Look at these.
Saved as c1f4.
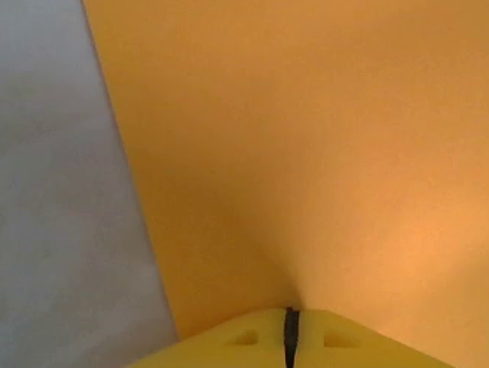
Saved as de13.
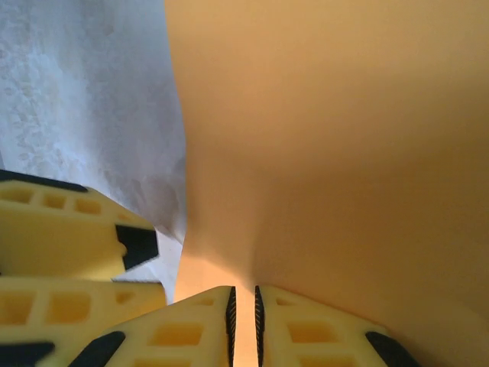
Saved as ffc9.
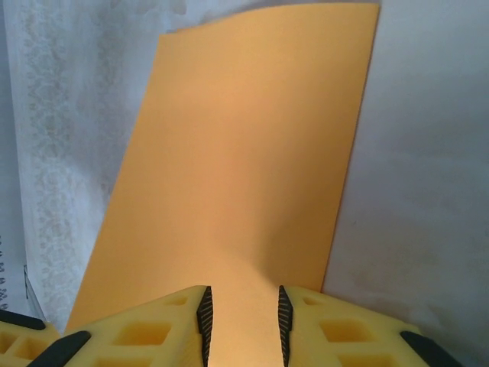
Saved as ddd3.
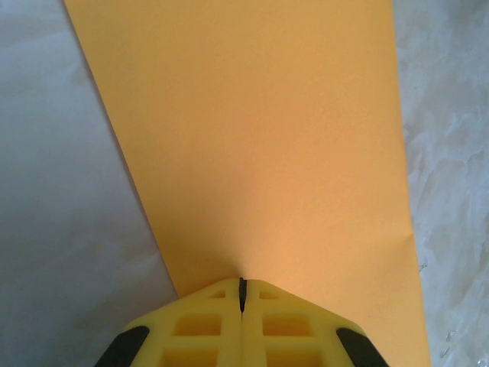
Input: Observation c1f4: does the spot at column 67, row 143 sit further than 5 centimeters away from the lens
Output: yes
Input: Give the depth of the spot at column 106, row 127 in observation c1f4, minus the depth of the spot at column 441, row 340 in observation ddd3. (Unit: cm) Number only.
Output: -10.4
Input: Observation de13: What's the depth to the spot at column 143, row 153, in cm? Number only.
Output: 13.2
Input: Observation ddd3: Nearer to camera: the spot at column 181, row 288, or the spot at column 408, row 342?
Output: spot at column 181, row 288
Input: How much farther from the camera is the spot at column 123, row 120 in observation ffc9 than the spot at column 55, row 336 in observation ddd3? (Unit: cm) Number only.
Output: 11.4
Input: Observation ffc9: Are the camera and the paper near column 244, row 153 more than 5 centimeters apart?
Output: yes
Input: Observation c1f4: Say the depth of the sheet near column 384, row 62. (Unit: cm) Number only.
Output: 8.4
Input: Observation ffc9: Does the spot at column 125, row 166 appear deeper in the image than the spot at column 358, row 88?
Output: yes
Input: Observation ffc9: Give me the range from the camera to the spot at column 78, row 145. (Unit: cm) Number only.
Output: 25.9
